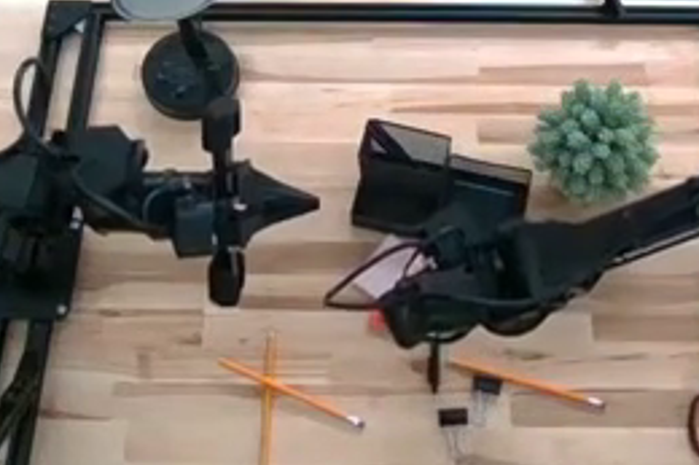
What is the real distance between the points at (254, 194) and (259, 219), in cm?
2.5
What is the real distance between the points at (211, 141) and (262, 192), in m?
0.067
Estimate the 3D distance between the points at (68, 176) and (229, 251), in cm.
17.2
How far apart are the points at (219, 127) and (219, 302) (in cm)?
16.5
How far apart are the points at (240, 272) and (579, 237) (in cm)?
33.1
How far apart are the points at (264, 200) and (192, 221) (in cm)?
8.5
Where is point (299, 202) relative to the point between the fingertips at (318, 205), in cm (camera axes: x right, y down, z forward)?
-1.6, -0.3, -1.0
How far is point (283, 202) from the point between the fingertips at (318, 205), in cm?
3.4
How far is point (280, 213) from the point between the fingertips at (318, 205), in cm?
3.6
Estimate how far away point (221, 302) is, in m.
0.787
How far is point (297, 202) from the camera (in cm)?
78.7
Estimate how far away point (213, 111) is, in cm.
74.7
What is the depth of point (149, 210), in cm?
76.5
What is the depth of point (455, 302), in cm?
76.0
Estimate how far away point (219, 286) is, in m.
0.783
